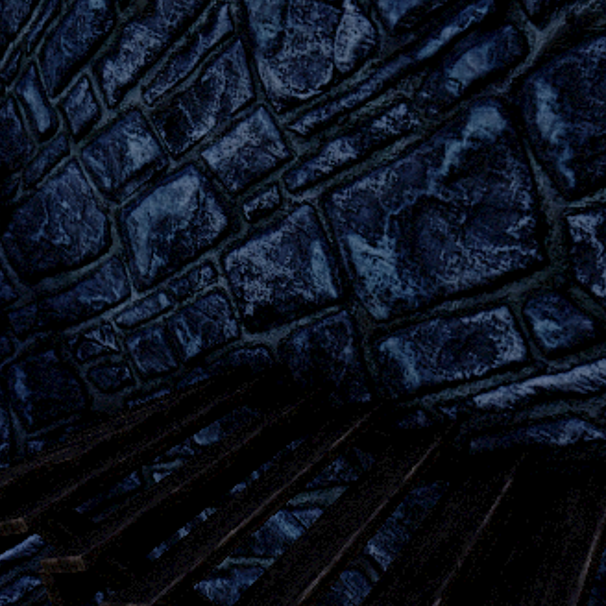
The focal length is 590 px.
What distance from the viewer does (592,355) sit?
268 centimetres

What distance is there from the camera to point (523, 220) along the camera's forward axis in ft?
8.78

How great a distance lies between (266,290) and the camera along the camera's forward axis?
373 cm

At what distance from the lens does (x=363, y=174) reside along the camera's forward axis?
3.09m

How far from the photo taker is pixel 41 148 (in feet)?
15.7

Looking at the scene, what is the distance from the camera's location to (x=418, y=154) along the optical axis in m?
2.87

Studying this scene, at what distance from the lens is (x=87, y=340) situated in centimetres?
508

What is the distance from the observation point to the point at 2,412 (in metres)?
4.80

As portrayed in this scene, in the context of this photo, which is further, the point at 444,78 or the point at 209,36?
the point at 209,36

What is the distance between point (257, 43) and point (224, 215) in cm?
108

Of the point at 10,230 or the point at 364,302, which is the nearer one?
the point at 364,302

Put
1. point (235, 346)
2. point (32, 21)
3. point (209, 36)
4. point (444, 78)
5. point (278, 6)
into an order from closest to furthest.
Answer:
point (444, 78)
point (278, 6)
point (209, 36)
point (235, 346)
point (32, 21)

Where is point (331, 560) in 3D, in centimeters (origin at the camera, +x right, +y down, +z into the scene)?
(10, 93, 230)

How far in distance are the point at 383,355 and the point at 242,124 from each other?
5.22 feet

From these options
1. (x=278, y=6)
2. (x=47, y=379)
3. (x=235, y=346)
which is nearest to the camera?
(x=278, y=6)

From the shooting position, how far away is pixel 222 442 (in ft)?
10.6

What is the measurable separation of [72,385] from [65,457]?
6.80ft

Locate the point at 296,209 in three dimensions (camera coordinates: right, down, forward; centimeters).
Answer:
(-4, -56, 341)

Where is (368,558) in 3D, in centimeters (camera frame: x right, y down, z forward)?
(40, 155, 386)

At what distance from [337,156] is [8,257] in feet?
11.1

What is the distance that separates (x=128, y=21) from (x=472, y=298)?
288cm

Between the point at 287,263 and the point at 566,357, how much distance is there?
5.29 ft
